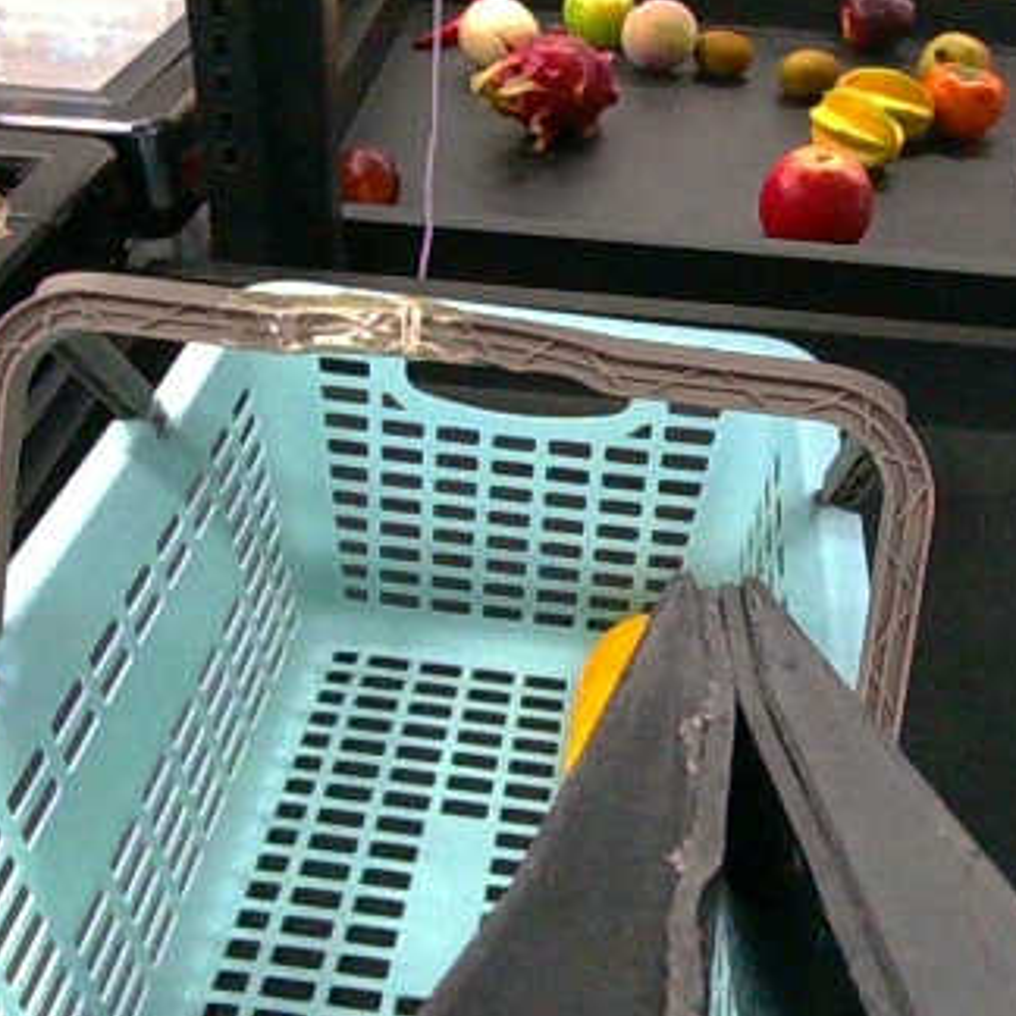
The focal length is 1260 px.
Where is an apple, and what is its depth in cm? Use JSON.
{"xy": [816, 199], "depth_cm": 105.1}
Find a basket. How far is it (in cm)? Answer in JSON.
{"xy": [202, 816], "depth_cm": 53.9}
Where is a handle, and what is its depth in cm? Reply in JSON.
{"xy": [76, 302], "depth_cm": 37.1}
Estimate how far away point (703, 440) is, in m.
0.605
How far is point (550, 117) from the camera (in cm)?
120.1
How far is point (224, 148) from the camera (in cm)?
83.1
